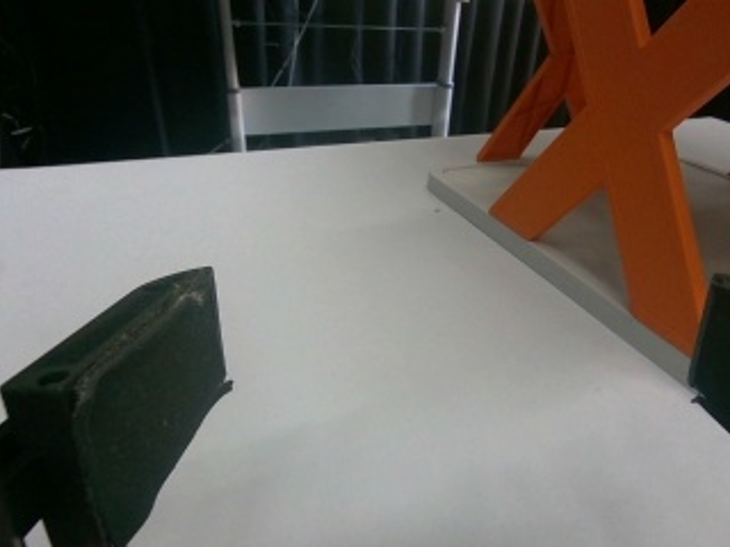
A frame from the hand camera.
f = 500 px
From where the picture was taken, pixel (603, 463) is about 15.2 cm away.
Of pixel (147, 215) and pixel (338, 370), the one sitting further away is pixel (147, 215).
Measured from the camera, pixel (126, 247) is 26.7 cm away.
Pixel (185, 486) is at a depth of 14.8 cm.
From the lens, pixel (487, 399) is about 17.6 cm away.
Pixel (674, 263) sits 17.8 cm from the camera.
